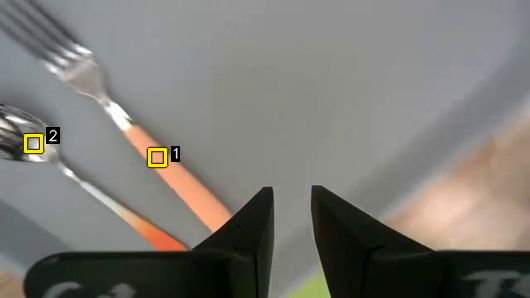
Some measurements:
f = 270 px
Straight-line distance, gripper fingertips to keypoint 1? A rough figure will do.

Around 0.12 metres.

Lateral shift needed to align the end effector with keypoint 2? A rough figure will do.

Left 0.16 metres.

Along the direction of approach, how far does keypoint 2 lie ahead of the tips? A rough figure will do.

Around 0.07 metres.

